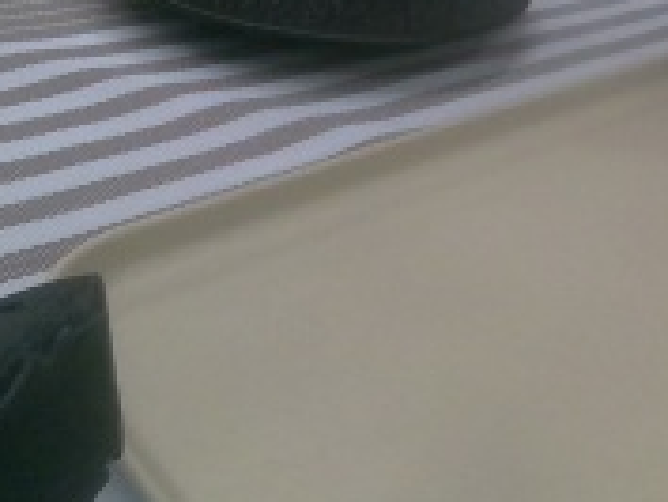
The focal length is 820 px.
i need the depth for the point at (364, 100)
In metres, please. Roughly is fine.
about 0.33 meters

How far apart are the point at (250, 167) and the point at (590, 111) in real space, point to point? In metres, please. Roughly is fine.
about 0.15 meters

Looking at this photo, would you say the point at (590, 111) is nearer to the camera than the point at (224, 398)?
no

depth check: the point at (492, 326) vs the point at (556, 213), which is farther
the point at (556, 213)

Measure the straight-line distance from the point at (556, 213) to the point at (364, 100). In metres, please. Roughly is fine.
about 0.10 meters

please estimate depth for the point at (92, 232)
In metres, please. Roughly is fine.
about 0.24 meters

Tell me the distance between the camera and the point at (250, 167). In metres, please. Roughly is fine.
about 0.28 meters

